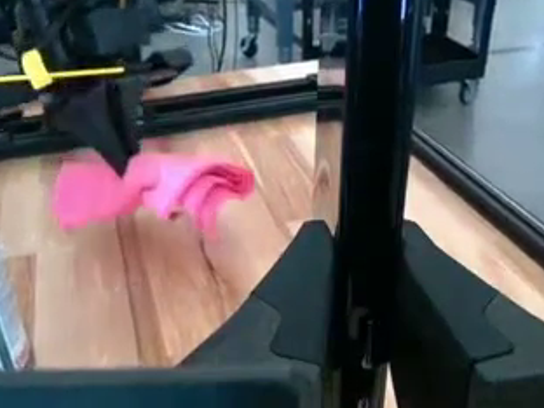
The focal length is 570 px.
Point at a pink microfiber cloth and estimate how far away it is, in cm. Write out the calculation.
Pixel: (173, 183)
Endpoints: (55, 187), (247, 196)
Span in the image = sqrt((247 - 55)**2 + (196 - 187)**2) = 192 px
Actual span ~ 16.6 cm
Depth = focal length * actual span / span in the image = 570 * 16.6 / 192 = 49.3 cm
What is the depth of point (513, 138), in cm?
244.1
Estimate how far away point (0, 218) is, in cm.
54.2
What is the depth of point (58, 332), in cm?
41.7
